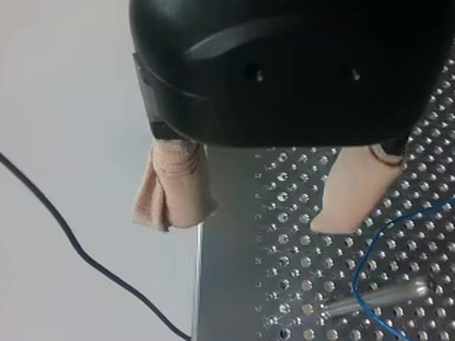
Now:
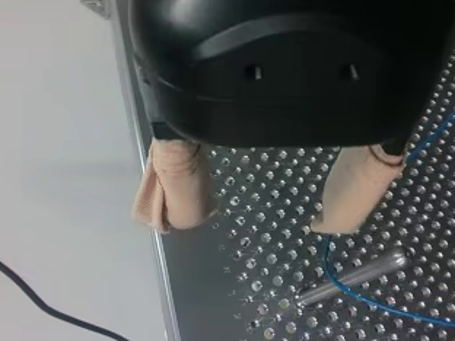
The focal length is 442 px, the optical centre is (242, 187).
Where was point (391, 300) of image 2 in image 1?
[423, 336]
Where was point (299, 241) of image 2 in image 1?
[339, 251]
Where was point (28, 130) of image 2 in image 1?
[109, 92]
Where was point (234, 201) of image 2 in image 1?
[281, 197]
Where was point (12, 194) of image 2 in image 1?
[82, 147]
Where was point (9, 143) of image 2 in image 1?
[90, 101]
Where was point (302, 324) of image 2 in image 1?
[321, 334]
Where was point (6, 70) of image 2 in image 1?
[102, 35]
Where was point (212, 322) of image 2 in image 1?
[231, 308]
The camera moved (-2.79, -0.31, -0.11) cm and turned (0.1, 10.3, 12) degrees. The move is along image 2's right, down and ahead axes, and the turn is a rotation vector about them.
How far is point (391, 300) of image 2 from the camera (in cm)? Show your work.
Same point in image 1: (423, 336)
Lens distortion: small
Corrected for the turn = (423, 336) rotated by (-0.1, -10.3, -12) degrees = (361, 297)
Shift in x = 361 − 391 = -30 px
Pixels from centre = 361 − 242 = 119 px
Depth = (focal length × move right − pixels from centre × move ahead) / shift = (442 × (-2.79) − 119 × (-0.11)) / (-30) = (-1233.18 − (-13.09)) / (-30) = -1220.09 / (-30) = 40.7 cm
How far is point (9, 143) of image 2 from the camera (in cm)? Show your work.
Same point in image 1: (90, 101)
Lens distortion: small
Corrected for the turn = (90, 101) rotated by (-0.1, -10.3, -12) degrees = (-22, 139)
Shift in x = -22 − 9 = -31 px
Pixels from centre = -22 − 242 = -264 px
Depth = (focal length × move right − pixels from centre × move ahead) / shift = (442 × (-2.79) − (-264) × (-0.11)) / (-31) = (-1233.18 − 29.04) / (-31) = -1262.22 / (-31) = 40.7 cm
